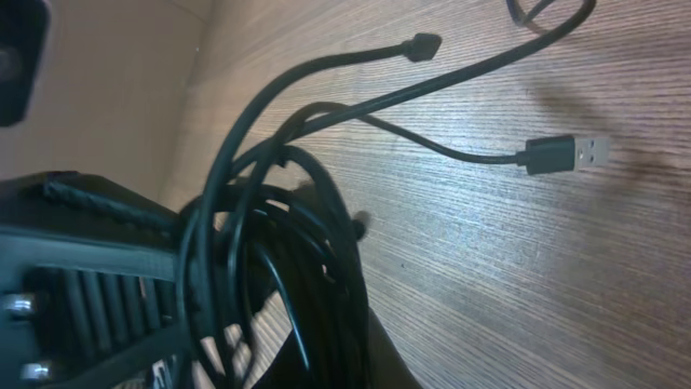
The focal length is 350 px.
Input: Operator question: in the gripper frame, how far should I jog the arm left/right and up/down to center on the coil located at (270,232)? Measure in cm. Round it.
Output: left: 2 and up: 2
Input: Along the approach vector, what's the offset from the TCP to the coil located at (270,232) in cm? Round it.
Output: 1
